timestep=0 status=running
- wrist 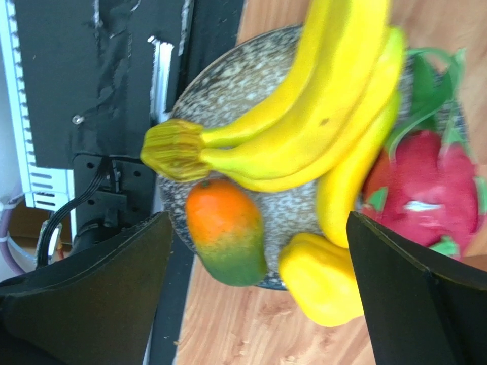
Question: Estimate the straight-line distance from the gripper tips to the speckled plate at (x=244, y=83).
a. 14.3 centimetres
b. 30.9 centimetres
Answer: a.

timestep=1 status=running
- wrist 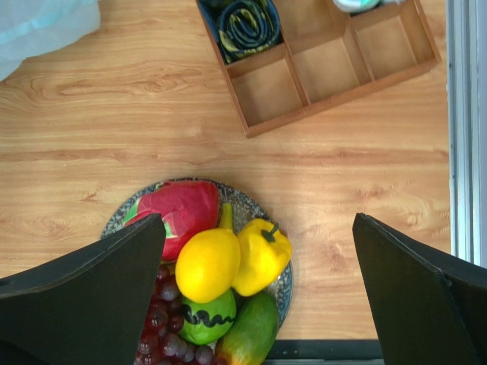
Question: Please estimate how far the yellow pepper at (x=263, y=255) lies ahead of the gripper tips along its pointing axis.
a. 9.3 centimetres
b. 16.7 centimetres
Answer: a.

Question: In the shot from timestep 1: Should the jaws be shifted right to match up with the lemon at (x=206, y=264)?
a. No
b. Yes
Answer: a.

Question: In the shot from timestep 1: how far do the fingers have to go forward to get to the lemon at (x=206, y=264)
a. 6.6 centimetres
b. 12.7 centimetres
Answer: a.

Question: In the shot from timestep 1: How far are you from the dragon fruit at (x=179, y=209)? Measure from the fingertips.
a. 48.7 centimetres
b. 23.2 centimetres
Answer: b.

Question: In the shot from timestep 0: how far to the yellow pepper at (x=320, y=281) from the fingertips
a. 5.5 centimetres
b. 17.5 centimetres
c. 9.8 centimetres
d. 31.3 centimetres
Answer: b.

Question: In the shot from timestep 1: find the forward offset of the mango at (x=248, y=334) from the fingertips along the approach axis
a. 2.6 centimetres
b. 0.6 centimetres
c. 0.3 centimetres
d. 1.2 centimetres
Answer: a.

